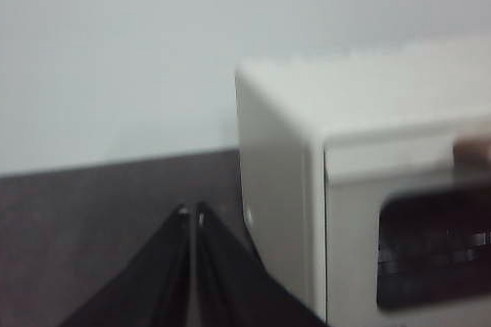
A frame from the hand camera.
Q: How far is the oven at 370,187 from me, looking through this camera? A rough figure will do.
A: 11 inches
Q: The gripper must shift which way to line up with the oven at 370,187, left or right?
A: right
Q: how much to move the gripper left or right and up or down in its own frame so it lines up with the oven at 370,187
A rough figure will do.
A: right by 4 inches, down by 3 inches
